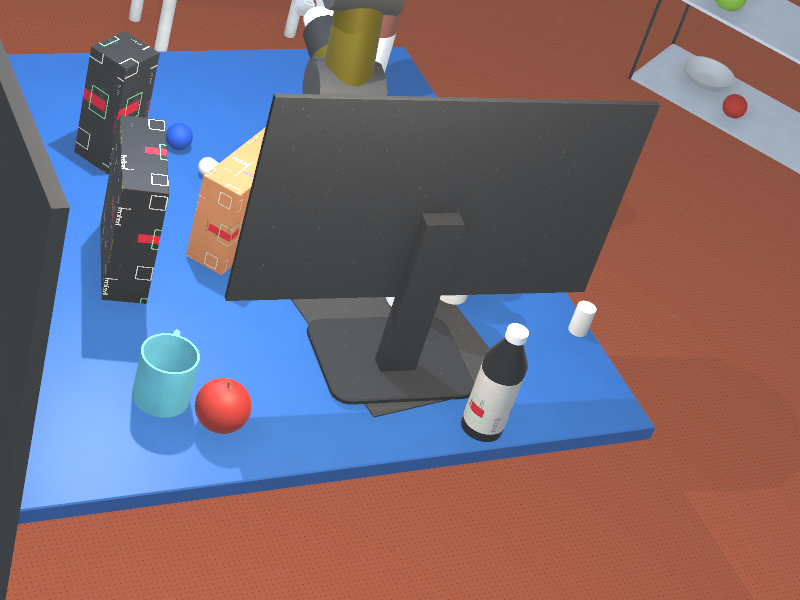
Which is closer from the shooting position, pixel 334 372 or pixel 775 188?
pixel 334 372

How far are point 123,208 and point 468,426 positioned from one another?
564mm

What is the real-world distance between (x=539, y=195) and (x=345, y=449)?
435 millimetres

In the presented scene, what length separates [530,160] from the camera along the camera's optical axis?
2.427 meters

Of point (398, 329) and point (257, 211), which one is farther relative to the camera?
point (398, 329)

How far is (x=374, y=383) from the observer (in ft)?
8.394

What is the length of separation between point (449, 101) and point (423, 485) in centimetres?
121.6

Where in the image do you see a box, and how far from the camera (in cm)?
(114, 94), 270.4 cm

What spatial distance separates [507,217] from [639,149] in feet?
0.663

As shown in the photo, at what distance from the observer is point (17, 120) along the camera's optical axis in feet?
6.629

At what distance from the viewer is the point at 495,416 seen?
251.0 cm

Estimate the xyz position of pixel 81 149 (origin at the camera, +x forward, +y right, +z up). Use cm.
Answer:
(279.9, -49.1, 23.2)

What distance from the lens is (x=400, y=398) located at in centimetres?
255.0

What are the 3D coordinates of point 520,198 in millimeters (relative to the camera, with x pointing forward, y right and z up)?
(2469, 164, 138)

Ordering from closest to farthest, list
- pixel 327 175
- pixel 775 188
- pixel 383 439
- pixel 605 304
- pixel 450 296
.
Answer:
1. pixel 327 175
2. pixel 383 439
3. pixel 450 296
4. pixel 605 304
5. pixel 775 188

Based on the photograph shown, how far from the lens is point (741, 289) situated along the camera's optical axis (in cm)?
409.2

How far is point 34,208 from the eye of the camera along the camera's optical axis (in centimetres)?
198.0

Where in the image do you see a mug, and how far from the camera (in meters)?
(165, 375), 2.374 meters

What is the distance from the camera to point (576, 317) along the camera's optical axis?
275.5cm
